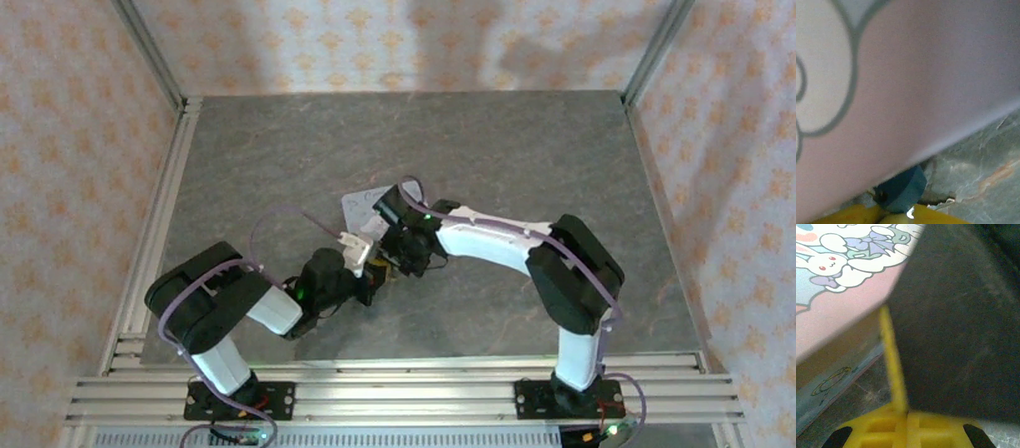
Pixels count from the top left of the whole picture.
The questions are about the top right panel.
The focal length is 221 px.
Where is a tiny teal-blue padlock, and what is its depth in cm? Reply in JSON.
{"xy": [902, 190], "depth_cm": 9.1}
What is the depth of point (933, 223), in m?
0.073
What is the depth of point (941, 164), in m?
0.112
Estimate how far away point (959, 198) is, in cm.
11.6
